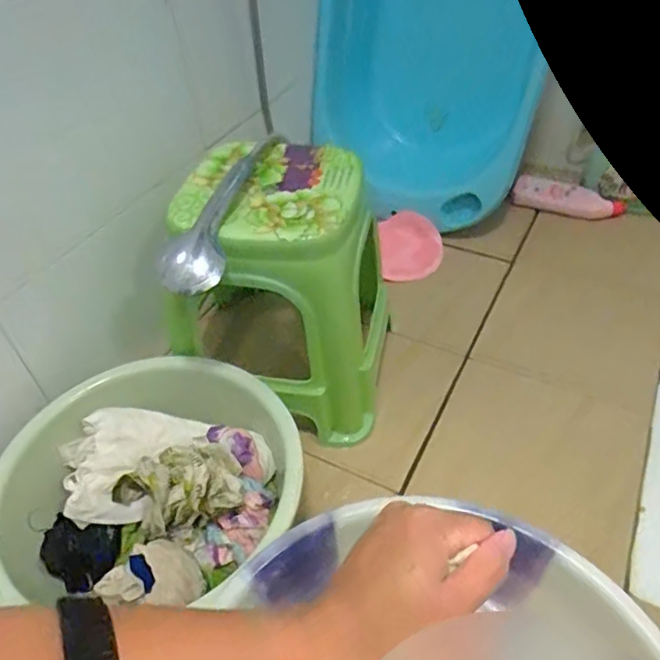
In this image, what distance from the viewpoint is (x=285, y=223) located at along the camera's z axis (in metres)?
0.68

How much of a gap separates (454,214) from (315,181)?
1.579ft

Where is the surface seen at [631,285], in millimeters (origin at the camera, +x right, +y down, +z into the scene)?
(564, -82, 1055)

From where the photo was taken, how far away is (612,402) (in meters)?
0.88

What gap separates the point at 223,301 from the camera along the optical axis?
102.3 centimetres

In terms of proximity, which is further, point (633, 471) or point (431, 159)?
point (431, 159)

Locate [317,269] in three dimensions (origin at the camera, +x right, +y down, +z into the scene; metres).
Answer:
(-0.015, -0.075, 0.698)

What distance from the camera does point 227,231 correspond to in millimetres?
673

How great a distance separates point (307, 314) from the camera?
0.75m

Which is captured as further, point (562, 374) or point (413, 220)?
point (413, 220)

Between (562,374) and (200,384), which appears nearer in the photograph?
(200,384)

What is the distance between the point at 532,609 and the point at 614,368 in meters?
0.51

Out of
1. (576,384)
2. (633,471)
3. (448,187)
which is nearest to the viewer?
(633,471)

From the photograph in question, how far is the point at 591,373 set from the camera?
0.92 meters

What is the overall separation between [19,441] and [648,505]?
0.86 m

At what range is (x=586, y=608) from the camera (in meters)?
0.53

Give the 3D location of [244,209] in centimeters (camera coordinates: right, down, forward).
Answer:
(-10.7, -15.2, 70.9)

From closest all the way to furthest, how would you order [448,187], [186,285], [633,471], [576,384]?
[186,285], [633,471], [576,384], [448,187]

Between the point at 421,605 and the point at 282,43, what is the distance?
1.03 meters

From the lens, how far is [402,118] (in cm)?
114.2

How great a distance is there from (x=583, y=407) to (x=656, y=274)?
371 mm

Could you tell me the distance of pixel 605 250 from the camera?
1115 mm

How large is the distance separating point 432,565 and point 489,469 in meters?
0.59
